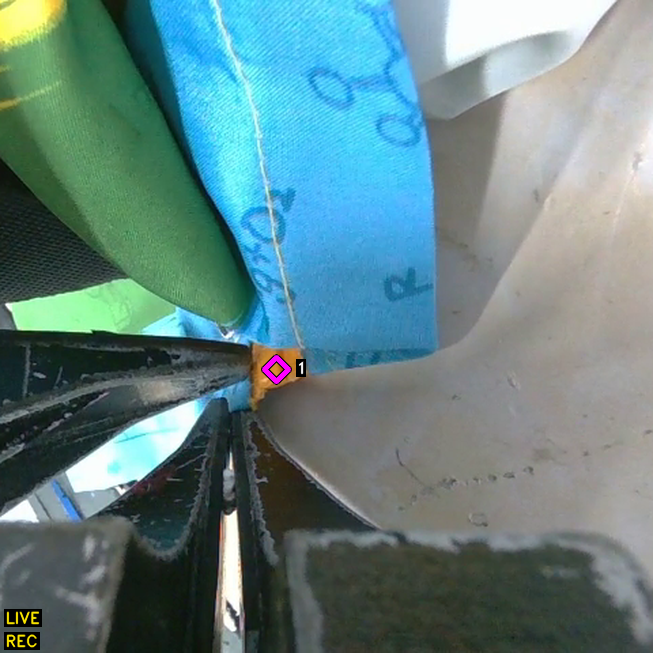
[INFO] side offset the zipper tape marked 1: 1.0cm right
